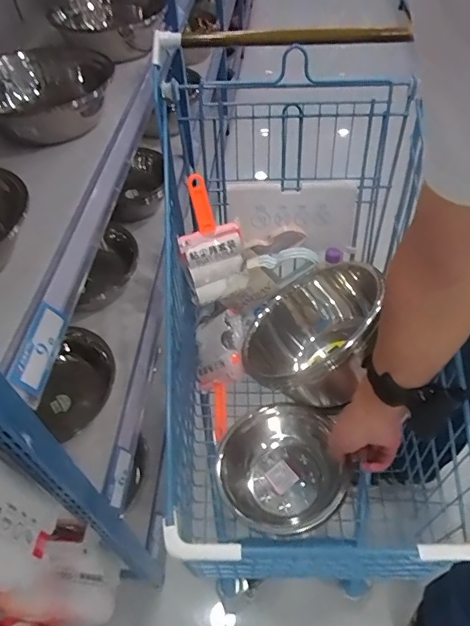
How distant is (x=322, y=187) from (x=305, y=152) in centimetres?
7.5

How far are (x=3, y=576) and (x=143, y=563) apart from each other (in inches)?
22.66

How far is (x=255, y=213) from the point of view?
880mm

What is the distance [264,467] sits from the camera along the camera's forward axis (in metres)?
0.768

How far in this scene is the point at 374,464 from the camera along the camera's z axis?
0.640m

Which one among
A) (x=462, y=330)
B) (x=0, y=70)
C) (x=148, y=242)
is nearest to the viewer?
(x=462, y=330)

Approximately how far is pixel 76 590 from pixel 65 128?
0.678 meters

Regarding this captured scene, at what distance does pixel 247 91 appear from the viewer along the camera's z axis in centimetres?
75.6

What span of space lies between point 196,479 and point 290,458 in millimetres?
159

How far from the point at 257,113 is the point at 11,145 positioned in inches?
16.11

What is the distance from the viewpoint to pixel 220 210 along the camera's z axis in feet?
2.926

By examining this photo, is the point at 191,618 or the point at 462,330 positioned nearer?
the point at 462,330

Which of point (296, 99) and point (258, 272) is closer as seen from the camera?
point (296, 99)

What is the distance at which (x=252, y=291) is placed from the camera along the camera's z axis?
2.930 feet

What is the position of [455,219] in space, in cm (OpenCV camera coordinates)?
(18.6, -8.0, 37.5)

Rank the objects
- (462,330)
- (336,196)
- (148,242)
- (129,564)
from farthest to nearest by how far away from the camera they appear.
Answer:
(148,242)
(129,564)
(336,196)
(462,330)

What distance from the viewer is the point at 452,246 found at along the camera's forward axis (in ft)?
1.265

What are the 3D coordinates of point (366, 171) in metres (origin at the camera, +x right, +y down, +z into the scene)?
(0.250, -0.269, 0.839)

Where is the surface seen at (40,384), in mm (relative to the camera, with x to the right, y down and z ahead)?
(-196, 71, 469)

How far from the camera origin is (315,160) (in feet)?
2.719

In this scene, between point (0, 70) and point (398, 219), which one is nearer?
point (0, 70)

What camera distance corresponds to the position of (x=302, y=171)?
84.3 centimetres

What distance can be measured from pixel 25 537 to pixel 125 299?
1.790ft
